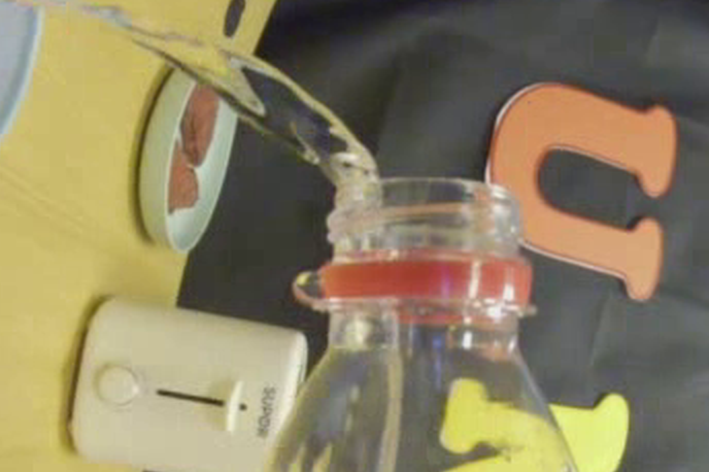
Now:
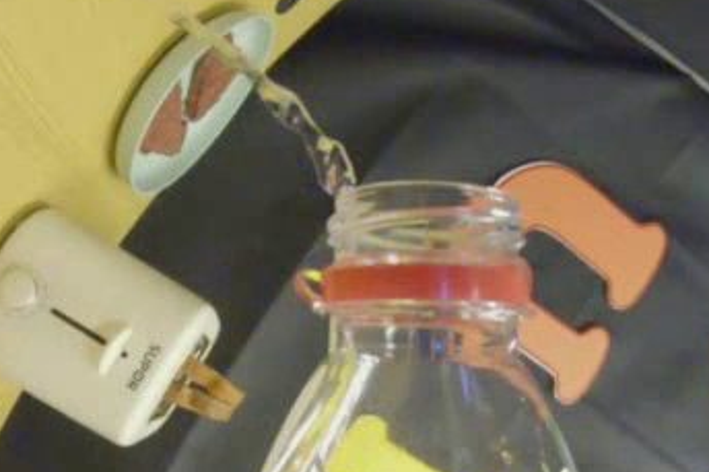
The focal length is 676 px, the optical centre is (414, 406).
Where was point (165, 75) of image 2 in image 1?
[161, 133]
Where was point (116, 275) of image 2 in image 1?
[198, 336]
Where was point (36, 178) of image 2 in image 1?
[85, 275]
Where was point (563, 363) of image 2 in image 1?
[625, 263]
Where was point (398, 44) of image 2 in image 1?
[353, 22]
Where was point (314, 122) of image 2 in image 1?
[299, 121]
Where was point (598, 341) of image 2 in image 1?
[650, 231]
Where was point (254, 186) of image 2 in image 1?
[278, 202]
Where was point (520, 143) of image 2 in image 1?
[504, 74]
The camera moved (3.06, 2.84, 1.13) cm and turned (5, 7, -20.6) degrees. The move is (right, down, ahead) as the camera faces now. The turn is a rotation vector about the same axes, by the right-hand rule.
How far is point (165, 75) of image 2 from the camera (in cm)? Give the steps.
Match in image 1: (161, 133)
Lens distortion: too large to triangulate
Depth by eye ≈ 42.1 cm
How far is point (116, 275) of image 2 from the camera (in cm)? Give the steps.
Match in image 1: (198, 336)
Lens distortion: too large to triangulate
Depth by eye ≈ 43.5 cm
